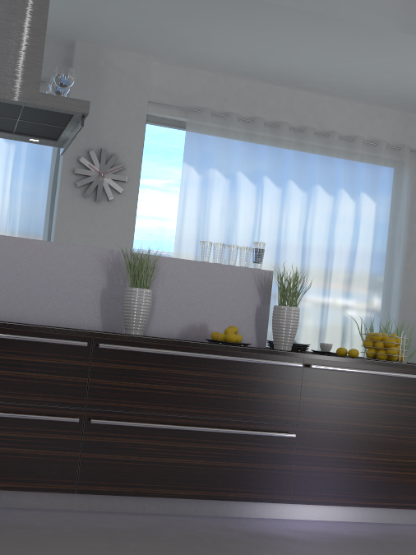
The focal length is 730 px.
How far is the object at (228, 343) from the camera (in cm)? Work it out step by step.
Edge pixels: (205, 340), (250, 345)
True size ≈ 24.2 cm
Size in the image = √((250 - 205)² + (345 - 340)²) = 45 px
Depth = focal length × true size / size in the image = 730 × 24.2 / 45 = 392.6 cm
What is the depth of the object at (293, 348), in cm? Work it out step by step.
Edge pixels: (266, 344), (308, 348)
True size ≈ 25.9 cm
Size in the image = √((308 - 266)² + (348 - 344)²) = 42 px
Depth = focal length × true size / size in the image = 730 × 25.9 / 42 = 450.2 cm
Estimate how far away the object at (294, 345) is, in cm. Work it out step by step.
Edge pixels: (266, 344), (308, 348)
True size ≈ 25.9 cm
Size in the image = √((308 - 266)² + (348 - 344)²) = 42 px
Depth = focal length × true size / size in the image = 730 × 25.9 / 42 = 450.2 cm
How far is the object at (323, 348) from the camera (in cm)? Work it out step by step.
Edge pixels: (310, 350), (335, 352)
True size ≈ 15.4 cm
Size in the image = √((335 - 310)² + (352 - 350)²) = 25 px
Depth = focal length × true size / size in the image = 730 × 15.4 / 25 = 449.7 cm
